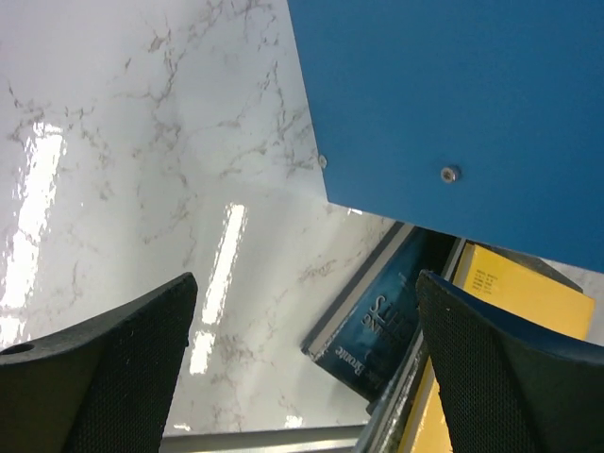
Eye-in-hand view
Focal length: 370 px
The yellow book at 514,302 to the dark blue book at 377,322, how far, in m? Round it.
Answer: Roughly 0.11 m.
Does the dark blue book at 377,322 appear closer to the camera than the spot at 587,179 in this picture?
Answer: no
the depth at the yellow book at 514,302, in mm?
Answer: The depth is 299 mm.
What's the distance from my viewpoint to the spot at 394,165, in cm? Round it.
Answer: Close to 22 cm.
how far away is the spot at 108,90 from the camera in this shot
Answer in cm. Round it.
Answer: It's 23 cm away.
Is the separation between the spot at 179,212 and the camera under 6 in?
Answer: no
